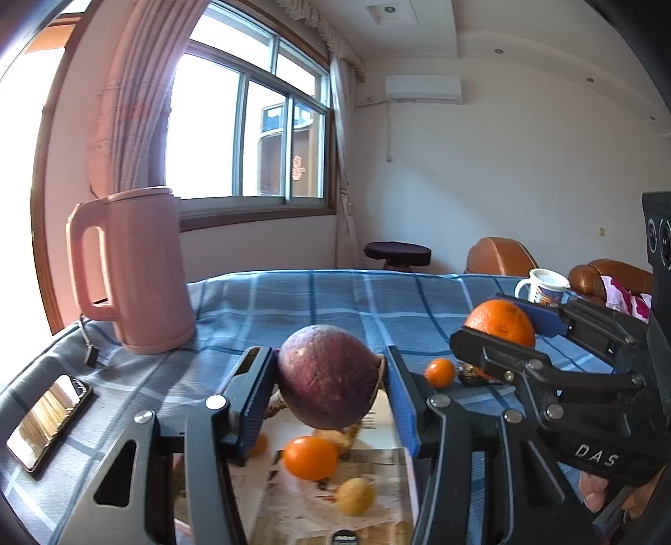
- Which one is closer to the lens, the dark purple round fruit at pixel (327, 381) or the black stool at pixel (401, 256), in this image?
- The dark purple round fruit.
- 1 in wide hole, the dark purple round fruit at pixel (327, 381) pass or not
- No.
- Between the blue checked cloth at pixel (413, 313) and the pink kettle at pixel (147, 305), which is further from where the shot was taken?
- The blue checked cloth.
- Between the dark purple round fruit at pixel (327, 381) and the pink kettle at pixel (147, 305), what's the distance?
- 12.4 in.
